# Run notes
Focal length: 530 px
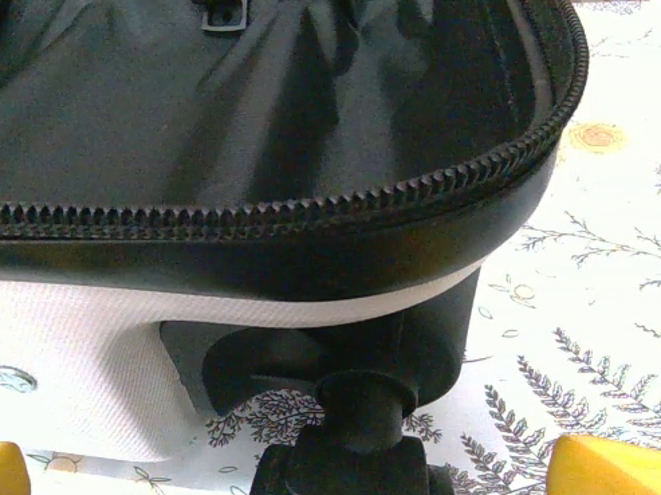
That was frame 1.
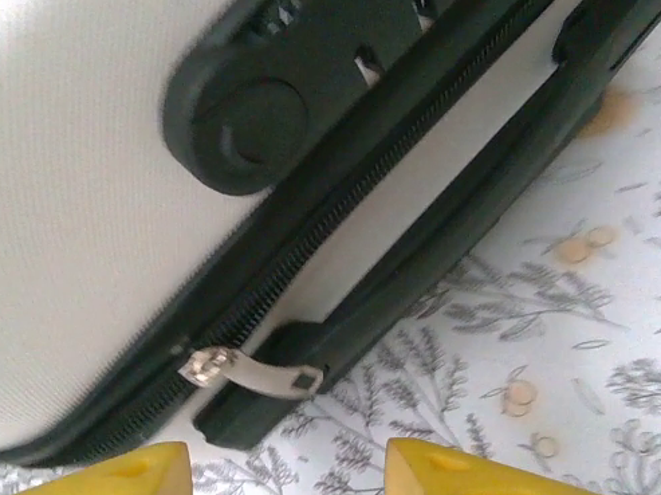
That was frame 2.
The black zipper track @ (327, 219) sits 5.8 cm from the gripper's fingertips.
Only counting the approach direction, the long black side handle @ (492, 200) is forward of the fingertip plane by 8.3 cm.
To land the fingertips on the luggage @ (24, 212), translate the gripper 4.9 cm to the left, 3.9 cm up and 2.4 cm forward.
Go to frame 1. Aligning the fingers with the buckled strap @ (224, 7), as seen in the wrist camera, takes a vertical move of 8.0 cm up.
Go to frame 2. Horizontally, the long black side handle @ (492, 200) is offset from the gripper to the right.
